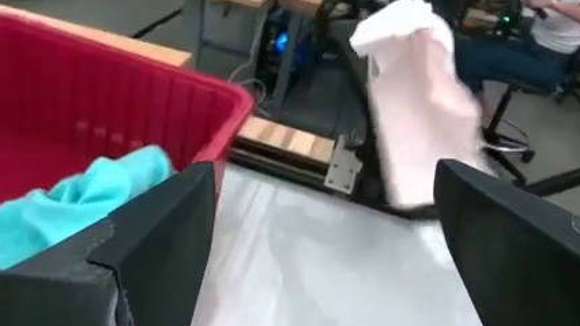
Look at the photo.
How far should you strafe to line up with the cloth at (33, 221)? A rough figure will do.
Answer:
Left: 23 cm.
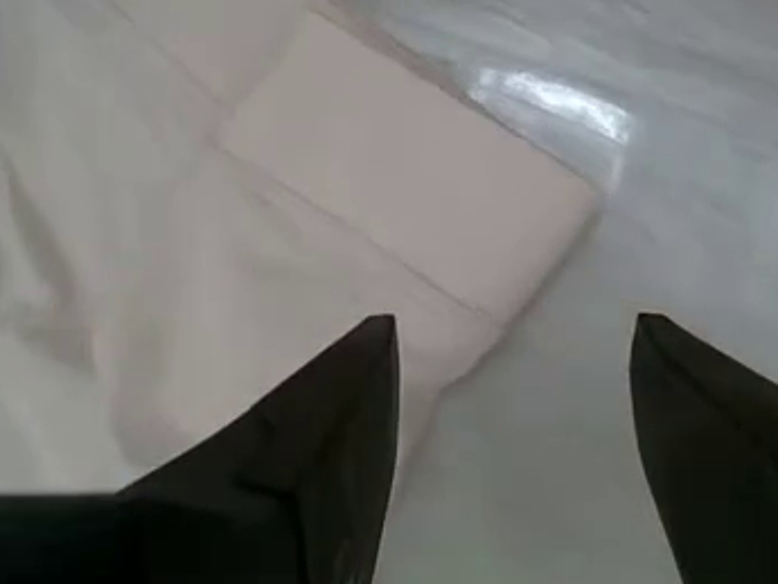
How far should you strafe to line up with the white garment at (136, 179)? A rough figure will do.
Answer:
Left: 10 cm.
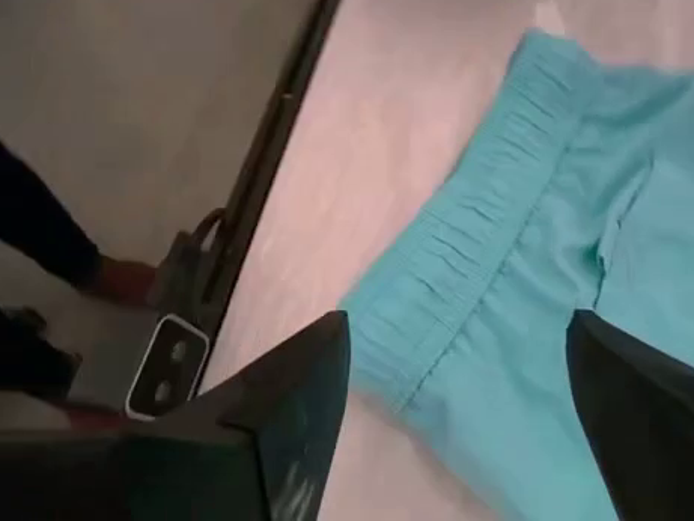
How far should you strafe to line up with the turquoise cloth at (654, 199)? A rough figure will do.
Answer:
Right: 12 cm.
